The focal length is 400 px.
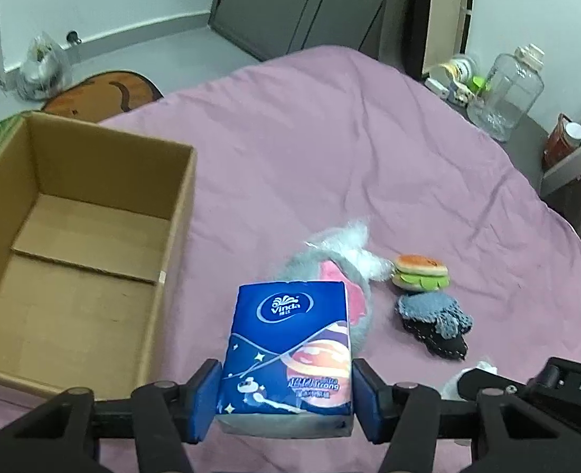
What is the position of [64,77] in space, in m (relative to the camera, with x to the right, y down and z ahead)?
(-0.687, -0.507, 1.000)

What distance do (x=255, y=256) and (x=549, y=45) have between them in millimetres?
993

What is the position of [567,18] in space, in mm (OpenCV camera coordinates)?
(704, -583, 708)

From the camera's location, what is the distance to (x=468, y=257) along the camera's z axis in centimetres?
42.5

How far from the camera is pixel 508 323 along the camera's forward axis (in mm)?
382

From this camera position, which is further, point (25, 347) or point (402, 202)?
point (402, 202)

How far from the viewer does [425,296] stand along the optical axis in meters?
0.33

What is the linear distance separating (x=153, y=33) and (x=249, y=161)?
4.041 ft

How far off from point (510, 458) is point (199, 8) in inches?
67.40

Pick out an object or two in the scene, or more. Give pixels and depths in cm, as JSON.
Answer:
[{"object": "empty cardboard box", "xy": [48, 260], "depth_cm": 27.7}, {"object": "pink bedspread", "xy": [397, 159], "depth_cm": 49.0}, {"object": "blue tissue pack", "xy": [291, 360], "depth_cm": 13.4}]

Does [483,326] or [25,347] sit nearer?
[25,347]

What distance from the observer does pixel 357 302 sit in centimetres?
27.5

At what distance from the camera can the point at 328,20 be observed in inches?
46.61

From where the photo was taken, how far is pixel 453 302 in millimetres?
331

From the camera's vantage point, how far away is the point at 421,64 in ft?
2.47

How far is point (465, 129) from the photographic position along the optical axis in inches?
23.41

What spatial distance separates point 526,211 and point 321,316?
0.52 m

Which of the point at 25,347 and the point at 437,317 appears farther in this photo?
the point at 437,317
